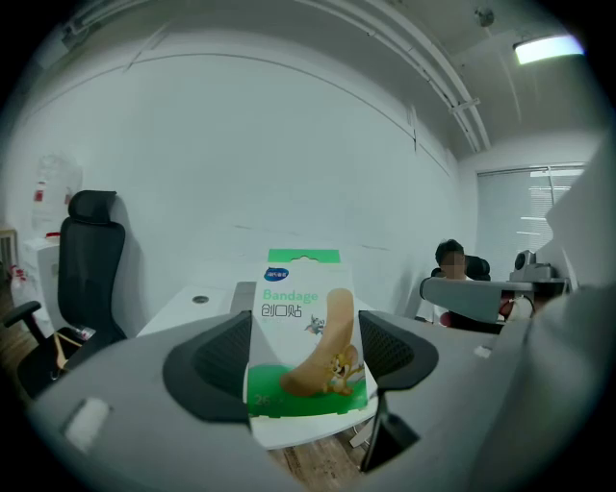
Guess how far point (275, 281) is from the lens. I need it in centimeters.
9.2
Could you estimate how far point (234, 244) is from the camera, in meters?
0.620
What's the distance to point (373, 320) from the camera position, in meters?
0.072
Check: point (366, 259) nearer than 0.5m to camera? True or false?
false
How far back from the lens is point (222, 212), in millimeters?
588
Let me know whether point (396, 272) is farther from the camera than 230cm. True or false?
false
